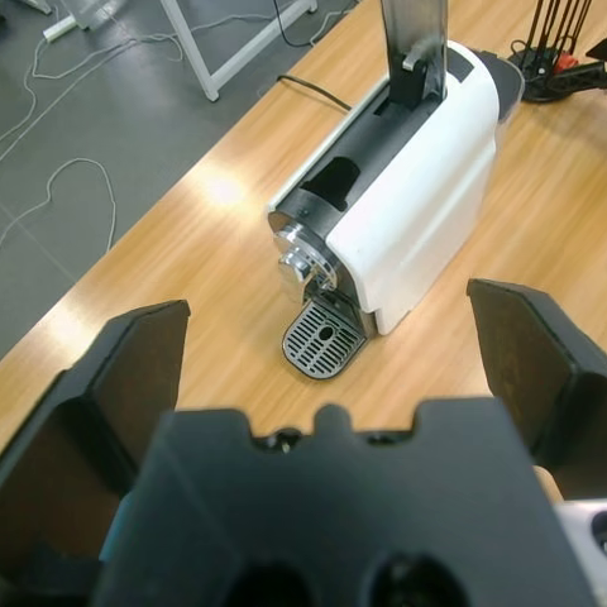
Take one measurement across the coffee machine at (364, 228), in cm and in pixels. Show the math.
Physical size ≈ 32.7 cm
Edges: (291, 362), (464, 47)
Apparent size = √((464 − 291)² + (362 − 47)²) = 359 px
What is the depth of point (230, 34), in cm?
191.3
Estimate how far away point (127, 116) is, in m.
1.83
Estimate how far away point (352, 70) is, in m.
0.60
